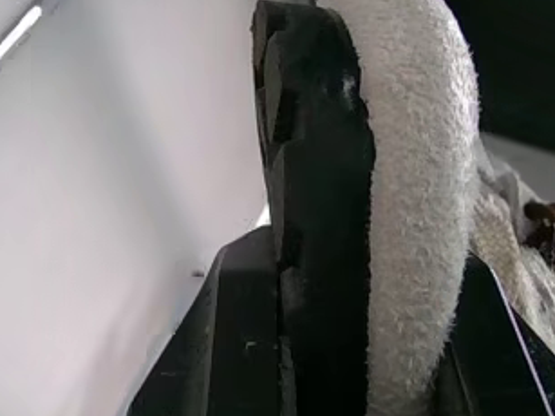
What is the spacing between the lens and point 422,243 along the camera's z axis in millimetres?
67

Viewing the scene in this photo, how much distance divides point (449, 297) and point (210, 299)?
0.023m

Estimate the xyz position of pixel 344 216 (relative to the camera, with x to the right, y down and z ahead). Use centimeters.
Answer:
(0.6, 0.1, 6.9)

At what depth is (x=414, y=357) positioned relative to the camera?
6.7 cm

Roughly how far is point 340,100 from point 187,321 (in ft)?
0.090

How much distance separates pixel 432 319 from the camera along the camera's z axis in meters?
0.067

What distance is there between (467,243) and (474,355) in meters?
0.011

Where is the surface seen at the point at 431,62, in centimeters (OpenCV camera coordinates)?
(1.6, -1.5, 7.2)

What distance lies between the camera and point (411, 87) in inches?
2.80

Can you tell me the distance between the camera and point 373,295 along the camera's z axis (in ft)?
0.222

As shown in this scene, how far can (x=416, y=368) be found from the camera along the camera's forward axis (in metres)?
0.067

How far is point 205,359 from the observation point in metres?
0.065

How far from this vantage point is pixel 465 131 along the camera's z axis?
0.070m

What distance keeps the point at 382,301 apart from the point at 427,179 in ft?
0.040

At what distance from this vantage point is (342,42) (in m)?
0.079

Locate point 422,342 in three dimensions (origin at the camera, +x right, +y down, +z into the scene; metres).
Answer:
(0.013, 0.012, 0.067)
